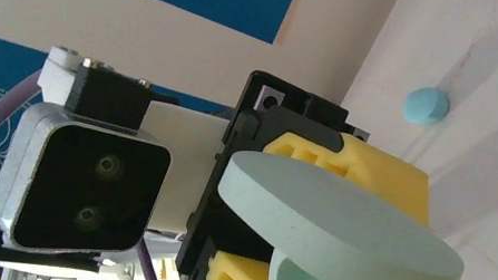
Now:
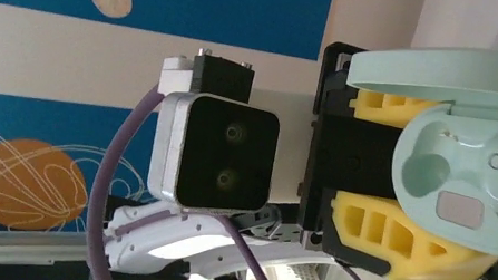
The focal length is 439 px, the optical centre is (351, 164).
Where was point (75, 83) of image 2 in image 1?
out of view
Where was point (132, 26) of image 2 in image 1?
out of view
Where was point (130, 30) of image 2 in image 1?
out of view
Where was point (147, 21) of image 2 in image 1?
out of view
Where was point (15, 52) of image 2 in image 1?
out of view
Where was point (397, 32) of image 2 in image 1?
[358, 32]
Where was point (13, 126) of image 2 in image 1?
out of view
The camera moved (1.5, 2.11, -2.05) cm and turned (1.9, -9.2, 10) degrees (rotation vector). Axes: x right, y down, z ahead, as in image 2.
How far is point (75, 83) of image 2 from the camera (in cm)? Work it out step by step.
Same point in image 1: out of view, so can't triangulate
Depth by eye: about 62.5 cm
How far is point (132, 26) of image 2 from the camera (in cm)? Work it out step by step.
Same point in image 1: out of view, so can't triangulate
Depth by eye: about 61.6 cm
